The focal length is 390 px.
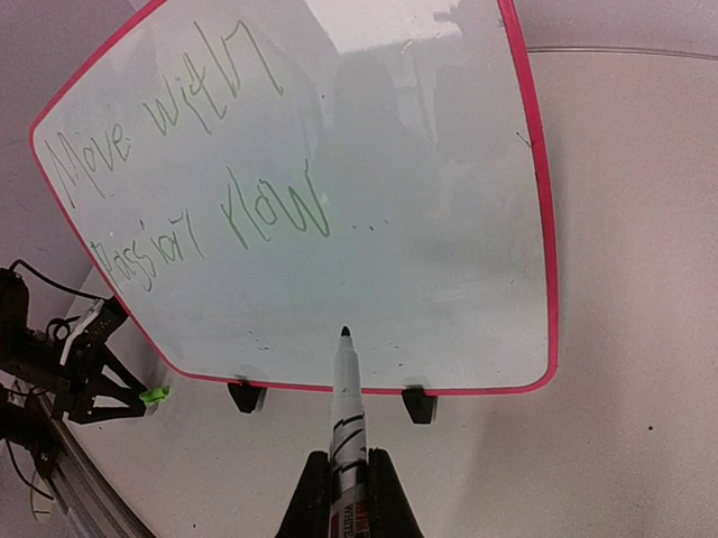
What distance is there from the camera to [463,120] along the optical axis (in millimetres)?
138

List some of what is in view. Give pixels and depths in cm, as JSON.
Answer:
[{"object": "marker", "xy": [347, 415], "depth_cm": 10.2}]

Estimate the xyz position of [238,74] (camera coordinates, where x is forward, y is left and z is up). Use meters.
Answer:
(0.153, 0.050, 0.087)

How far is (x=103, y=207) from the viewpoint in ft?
0.791

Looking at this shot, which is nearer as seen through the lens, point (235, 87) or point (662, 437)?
point (235, 87)

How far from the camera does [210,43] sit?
0.479ft

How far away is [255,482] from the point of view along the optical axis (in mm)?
289

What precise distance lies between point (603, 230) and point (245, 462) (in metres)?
0.368

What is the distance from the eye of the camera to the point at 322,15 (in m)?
0.127

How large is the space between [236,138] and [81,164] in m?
0.144

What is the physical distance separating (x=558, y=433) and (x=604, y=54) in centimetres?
48.3

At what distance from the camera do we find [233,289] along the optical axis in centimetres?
24.7

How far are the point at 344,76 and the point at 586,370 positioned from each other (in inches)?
9.47

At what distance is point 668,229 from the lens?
0.249 m

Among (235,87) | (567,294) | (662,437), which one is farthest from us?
(567,294)

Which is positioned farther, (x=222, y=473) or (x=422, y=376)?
(x=222, y=473)

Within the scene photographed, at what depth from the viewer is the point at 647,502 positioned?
0.164 m

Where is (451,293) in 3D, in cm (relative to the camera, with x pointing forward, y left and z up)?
(19.3, -5.1, -1.2)
